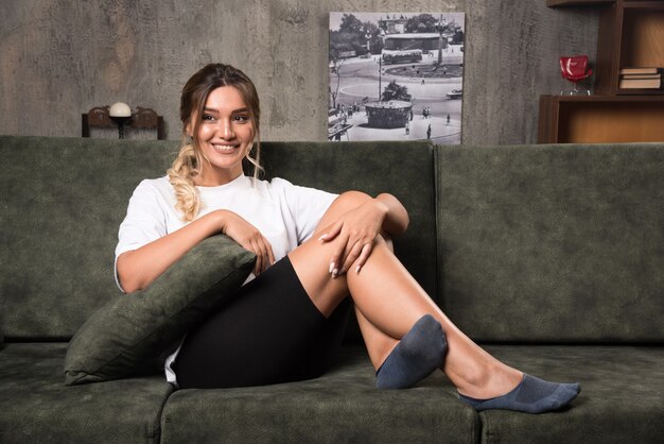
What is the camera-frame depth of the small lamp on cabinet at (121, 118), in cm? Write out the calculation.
Edge pixels: (110, 106), (124, 137)
Actual span across the view ≈ 20.2 cm
Apparent span = √((124 − 110)² + (137 − 106)²) = 34 px
Focal length ≈ 740 px
Distance = focal length × actual span / apparent span = 740 × 20.2 / 34 = 439.6 cm
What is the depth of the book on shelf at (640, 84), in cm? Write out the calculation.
Edge pixels: (619, 83), (661, 83)
Actual span across the view ≈ 23.4 cm
Apparent span = 661 − 619 = 42 px
Distance = focal length × actual span / apparent span = 740 × 23.4 / 42 = 412.3 cm
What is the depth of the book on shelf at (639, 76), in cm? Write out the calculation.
Edge pixels: (621, 77), (661, 76)
Actual span across the view ≈ 22.7 cm
Apparent span = √((661 − 621)² + (77 − 76)²) = 40 px
Distance = focal length × actual span / apparent span = 740 × 22.7 / 40 = 419.9 cm
